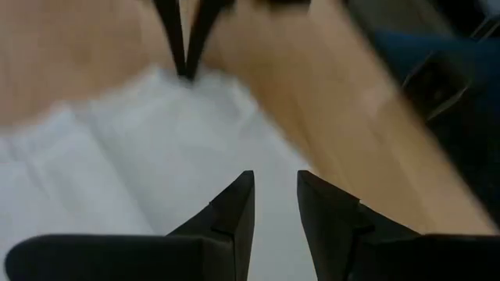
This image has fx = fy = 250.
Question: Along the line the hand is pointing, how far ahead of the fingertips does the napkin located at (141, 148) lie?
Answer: roughly 3.3 inches

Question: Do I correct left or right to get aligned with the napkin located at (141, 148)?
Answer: left

